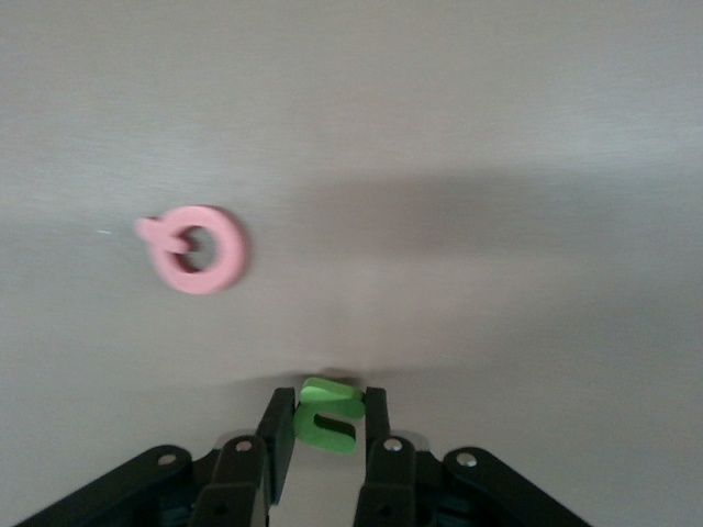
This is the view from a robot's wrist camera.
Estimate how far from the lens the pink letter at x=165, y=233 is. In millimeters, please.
155 mm

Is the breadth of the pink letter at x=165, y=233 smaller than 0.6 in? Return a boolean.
false

